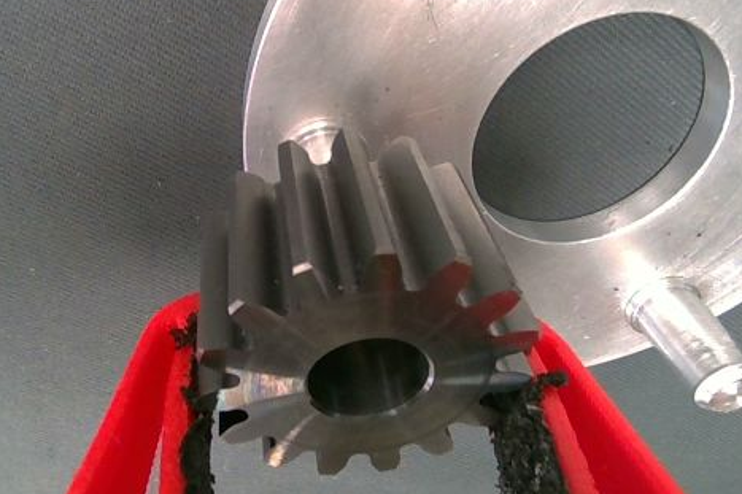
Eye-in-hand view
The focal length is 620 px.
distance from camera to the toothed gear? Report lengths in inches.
I'd estimate 2.7 inches.
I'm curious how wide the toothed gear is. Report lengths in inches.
roughly 1.5 inches
